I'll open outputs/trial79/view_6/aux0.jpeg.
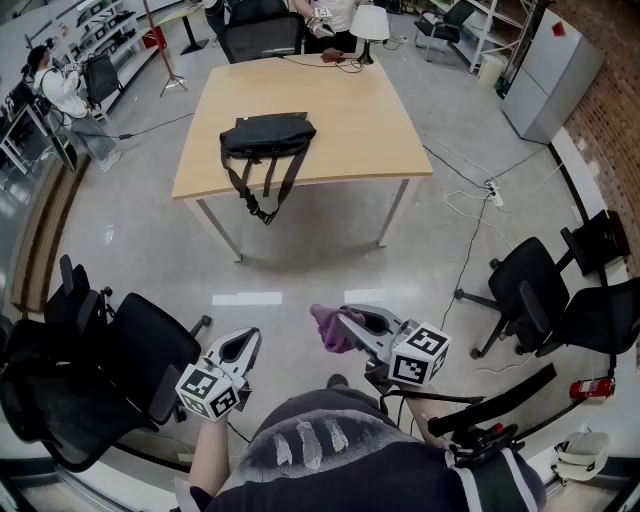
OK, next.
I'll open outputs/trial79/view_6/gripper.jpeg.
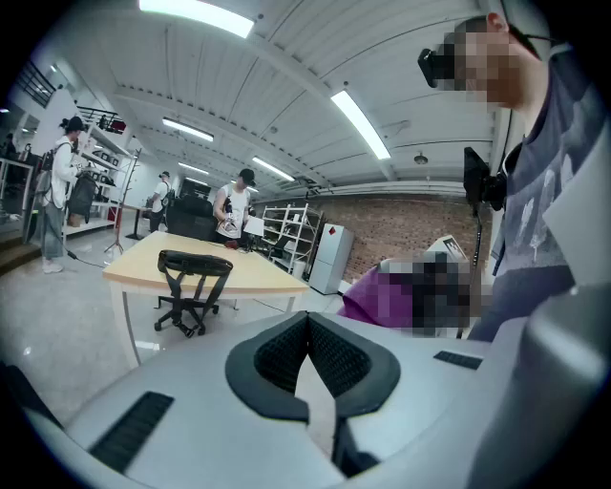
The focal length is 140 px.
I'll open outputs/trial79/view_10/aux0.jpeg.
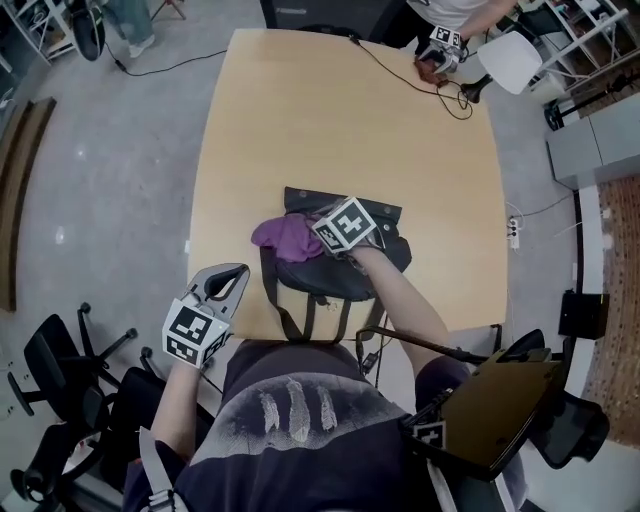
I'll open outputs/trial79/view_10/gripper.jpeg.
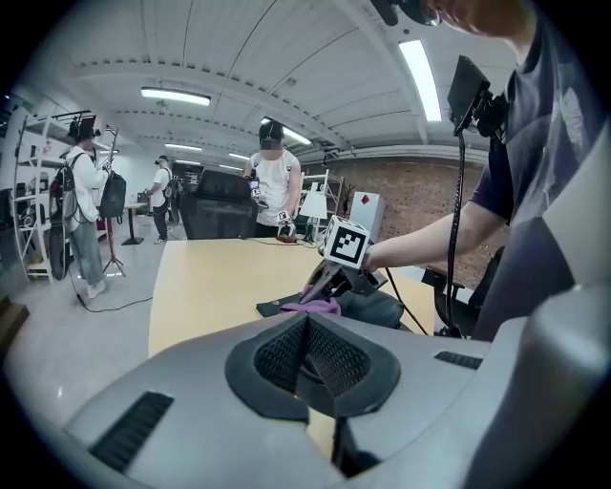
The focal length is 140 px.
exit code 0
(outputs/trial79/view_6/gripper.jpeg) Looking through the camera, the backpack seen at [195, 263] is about 56 cm away.
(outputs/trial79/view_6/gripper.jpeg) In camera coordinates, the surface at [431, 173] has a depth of 208 cm.
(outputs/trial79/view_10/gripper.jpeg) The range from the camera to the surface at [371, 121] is 215 cm.
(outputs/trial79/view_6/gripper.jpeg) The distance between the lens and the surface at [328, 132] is 214 cm.
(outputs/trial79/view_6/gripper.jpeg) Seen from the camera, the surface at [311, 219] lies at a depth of 459 cm.
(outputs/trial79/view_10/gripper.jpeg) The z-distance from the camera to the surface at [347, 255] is 23 cm.
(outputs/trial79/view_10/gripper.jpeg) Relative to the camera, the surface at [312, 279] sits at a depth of 32 cm.
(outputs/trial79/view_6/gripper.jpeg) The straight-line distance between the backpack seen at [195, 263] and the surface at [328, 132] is 273 cm.
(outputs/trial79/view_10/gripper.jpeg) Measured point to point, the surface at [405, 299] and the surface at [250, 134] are 493 cm apart.
